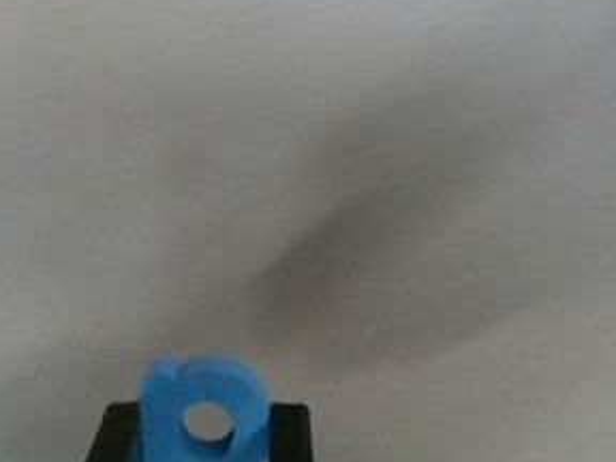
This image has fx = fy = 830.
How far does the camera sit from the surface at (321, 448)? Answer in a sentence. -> The surface at (321, 448) sits about 191 mm away.
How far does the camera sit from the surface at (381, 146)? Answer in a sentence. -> The surface at (381, 146) sits about 174 mm away.
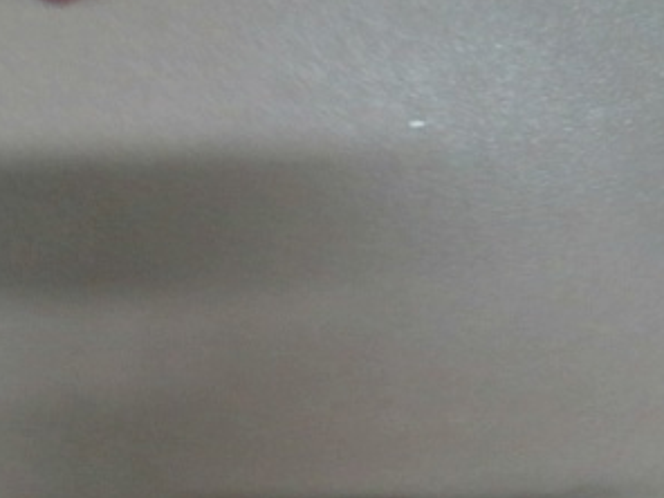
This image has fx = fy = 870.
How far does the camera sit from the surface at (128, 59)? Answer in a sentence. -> The surface at (128, 59) sits about 178 mm away.
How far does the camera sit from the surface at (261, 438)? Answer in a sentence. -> The surface at (261, 438) sits about 188 mm away.
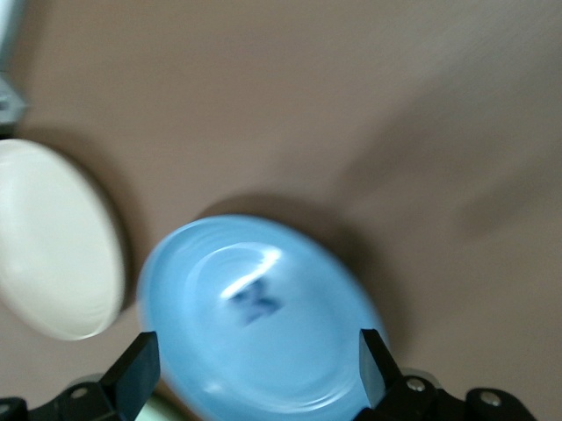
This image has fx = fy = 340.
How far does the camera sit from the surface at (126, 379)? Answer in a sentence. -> The surface at (126, 379) sits about 117 mm away.
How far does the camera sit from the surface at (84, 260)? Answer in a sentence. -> The surface at (84, 260) sits about 340 mm away.
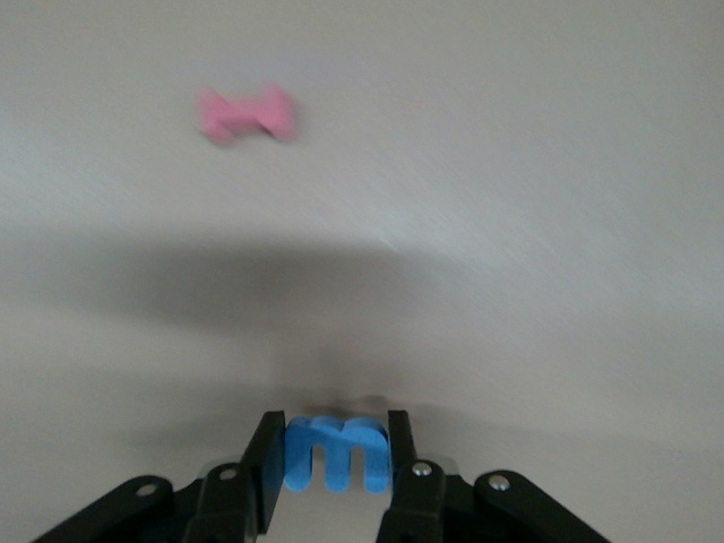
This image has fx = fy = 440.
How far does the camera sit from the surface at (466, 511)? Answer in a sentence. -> The surface at (466, 511) sits about 106 mm away.
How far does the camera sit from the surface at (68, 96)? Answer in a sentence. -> The surface at (68, 96) sits about 157 mm away.
